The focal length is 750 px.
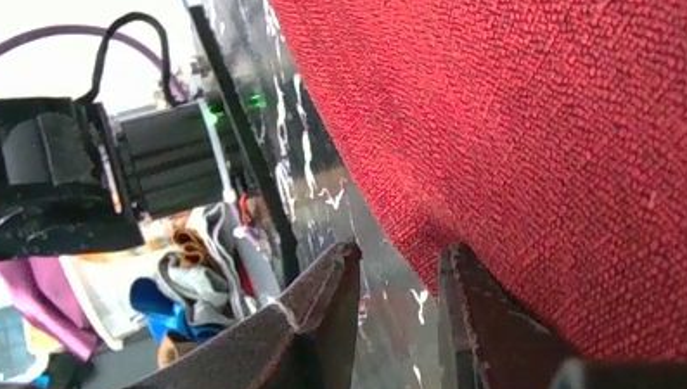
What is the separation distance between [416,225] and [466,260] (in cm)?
2.8

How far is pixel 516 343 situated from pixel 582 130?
2.7cm

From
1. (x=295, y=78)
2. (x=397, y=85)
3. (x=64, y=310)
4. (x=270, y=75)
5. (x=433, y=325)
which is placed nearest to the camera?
(x=397, y=85)

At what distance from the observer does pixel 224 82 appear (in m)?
0.456

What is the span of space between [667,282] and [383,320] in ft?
0.537

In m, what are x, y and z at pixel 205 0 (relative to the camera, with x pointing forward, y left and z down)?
(0.449, 0.080, -0.114)

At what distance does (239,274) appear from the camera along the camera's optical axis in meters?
0.747

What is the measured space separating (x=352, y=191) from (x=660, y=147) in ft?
0.522

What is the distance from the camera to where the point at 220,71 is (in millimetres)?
461

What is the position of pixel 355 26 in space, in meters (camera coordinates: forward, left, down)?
(0.159, -0.003, -0.036)

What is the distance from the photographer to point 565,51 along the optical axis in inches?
3.51

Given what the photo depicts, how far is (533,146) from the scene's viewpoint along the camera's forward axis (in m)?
0.104

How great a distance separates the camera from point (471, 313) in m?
0.102

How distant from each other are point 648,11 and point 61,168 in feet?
1.240

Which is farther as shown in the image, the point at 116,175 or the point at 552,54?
the point at 116,175

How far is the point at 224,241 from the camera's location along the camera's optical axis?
29.52 inches

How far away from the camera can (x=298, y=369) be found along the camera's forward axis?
0.321ft

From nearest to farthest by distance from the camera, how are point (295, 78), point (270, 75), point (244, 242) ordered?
point (295, 78), point (270, 75), point (244, 242)

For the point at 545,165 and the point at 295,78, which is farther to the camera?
the point at 295,78

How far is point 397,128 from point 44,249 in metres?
0.320

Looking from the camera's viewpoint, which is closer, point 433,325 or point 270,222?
point 433,325

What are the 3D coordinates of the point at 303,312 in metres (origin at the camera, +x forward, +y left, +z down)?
(0.106, 0.005, 0.016)

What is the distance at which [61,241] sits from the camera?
0.421 metres
